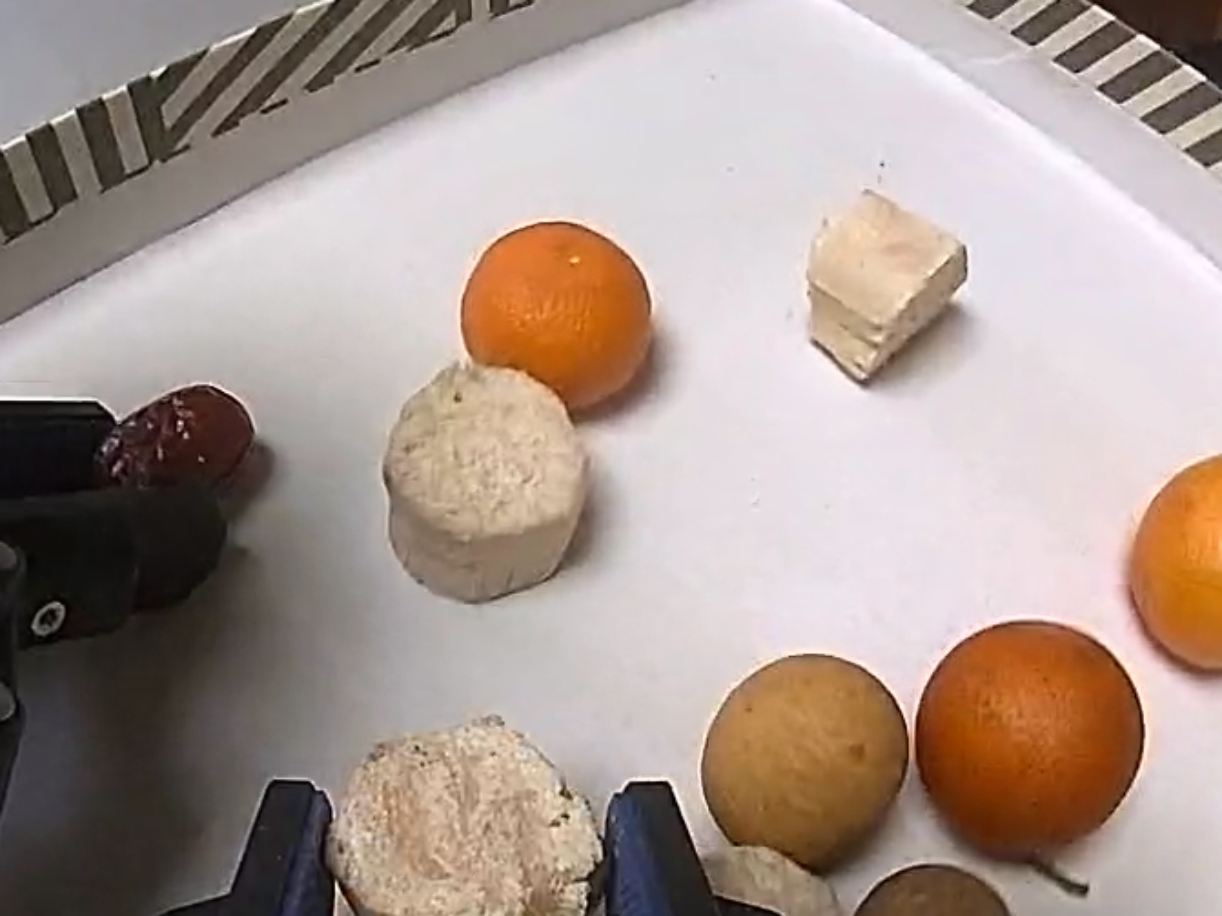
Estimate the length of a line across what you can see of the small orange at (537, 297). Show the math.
Actual size ≈ 3.0 cm
Edges: (474, 266), (645, 351)
Size in the image = √((645 − 474)² + (351 − 266)²) = 191 px
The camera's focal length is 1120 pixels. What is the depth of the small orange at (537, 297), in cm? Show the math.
Depth = focal length × actual size ÷ size in the image = 1120 × 3.0 ÷ 191 = 17.6 cm
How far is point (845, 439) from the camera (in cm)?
17.8
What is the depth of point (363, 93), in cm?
21.4
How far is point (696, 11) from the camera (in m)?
0.250
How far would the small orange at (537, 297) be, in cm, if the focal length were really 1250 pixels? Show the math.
Depth = focal length × actual size ÷ size in the image = 1250 × 3.0 ÷ 191 = 19.6 cm
